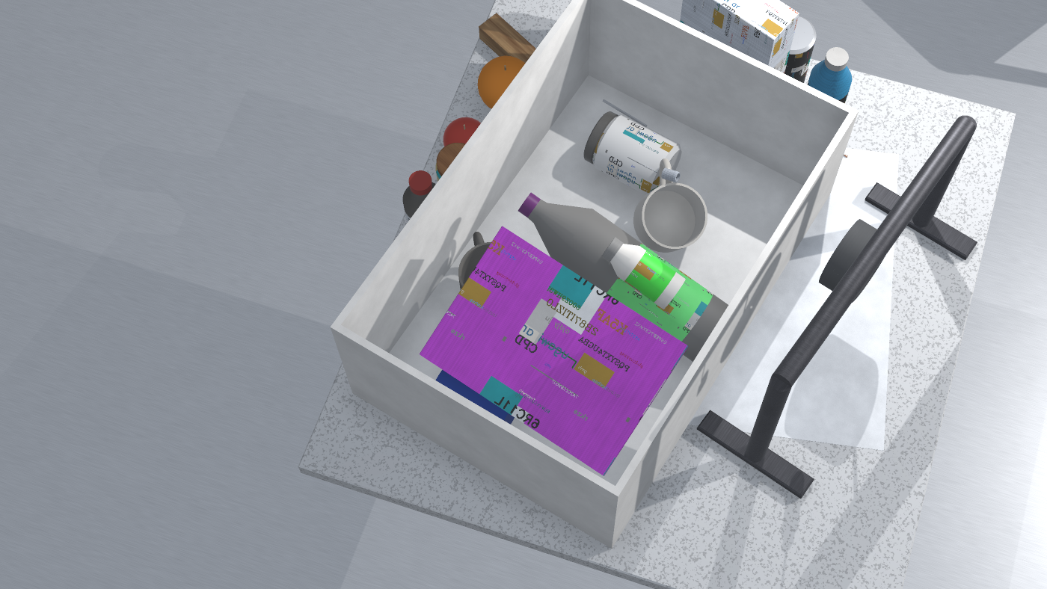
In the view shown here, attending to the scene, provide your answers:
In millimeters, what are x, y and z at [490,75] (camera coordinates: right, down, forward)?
(-46, -309, 2123)

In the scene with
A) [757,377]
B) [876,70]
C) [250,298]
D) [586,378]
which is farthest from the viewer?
[876,70]

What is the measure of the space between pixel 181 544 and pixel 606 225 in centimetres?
106.0

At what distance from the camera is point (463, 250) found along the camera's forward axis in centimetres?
208.3

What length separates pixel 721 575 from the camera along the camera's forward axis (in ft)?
6.192

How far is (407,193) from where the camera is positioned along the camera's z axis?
1.978 metres

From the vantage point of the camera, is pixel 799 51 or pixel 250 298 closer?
pixel 799 51

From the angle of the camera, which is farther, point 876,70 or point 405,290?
point 876,70

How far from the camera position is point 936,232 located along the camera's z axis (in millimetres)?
2071

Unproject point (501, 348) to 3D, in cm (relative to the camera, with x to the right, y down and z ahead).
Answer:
(-2.7, 6.7, 187.3)

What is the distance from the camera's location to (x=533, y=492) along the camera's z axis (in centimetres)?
189.6

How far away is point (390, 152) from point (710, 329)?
1.119m

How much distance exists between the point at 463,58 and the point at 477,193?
1010mm

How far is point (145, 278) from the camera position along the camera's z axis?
2.778 meters

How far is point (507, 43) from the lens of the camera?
2.193 meters

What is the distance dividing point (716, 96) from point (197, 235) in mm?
1166

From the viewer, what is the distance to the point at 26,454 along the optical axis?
2637 millimetres

